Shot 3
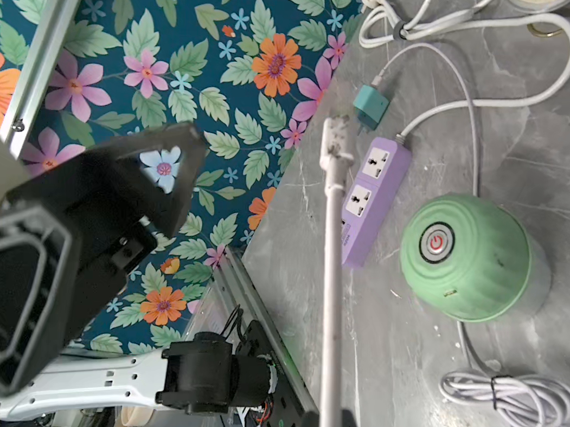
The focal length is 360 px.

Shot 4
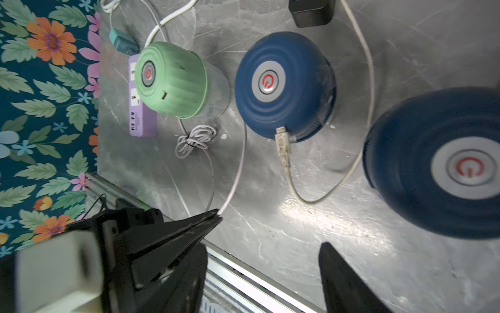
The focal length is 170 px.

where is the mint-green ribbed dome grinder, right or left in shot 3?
right
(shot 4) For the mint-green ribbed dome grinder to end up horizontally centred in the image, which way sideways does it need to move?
right
